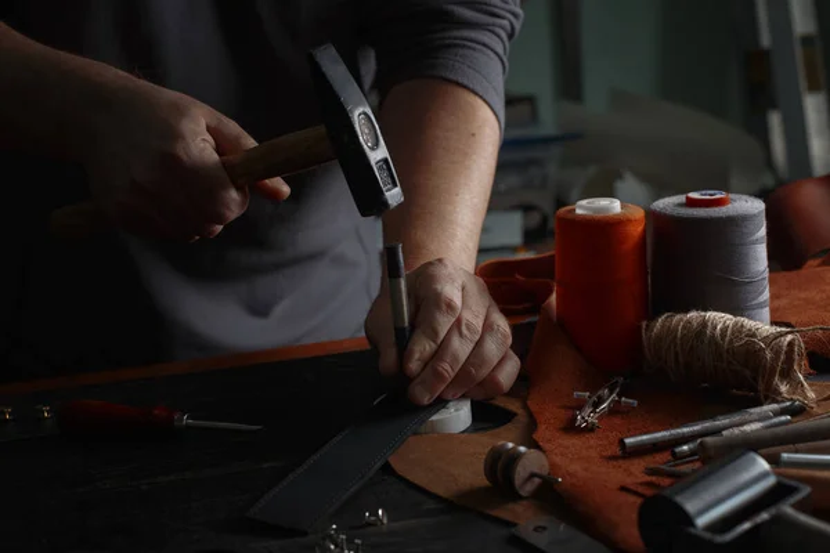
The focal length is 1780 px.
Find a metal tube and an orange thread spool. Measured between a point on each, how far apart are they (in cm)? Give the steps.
Metal tube: at (686, 433), depth ≈ 114.4 cm
Orange thread spool: at (602, 281), depth ≈ 128.7 cm
Difference in the image plane ≈ 10.5 cm
Depth difference = 128.7 − 114.4 = 14.3 cm
Straight-line distance = √(difference in the image plane² + depth difference²) = √(10.5² + 14.3²) = 17.7 cm
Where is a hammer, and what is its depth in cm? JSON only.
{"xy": [299, 152], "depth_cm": 118.6}
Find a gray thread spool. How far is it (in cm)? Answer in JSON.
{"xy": [710, 257], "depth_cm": 127.8}
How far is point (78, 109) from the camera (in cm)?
123.6
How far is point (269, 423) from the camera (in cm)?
123.6
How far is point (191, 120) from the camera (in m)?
1.203
